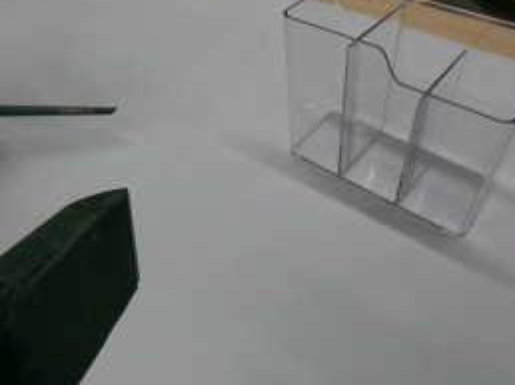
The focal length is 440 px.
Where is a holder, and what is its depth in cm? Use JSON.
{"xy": [418, 72], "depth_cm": 26.3}
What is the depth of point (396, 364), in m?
0.200
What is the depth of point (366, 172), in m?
0.263
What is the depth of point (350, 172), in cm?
27.3
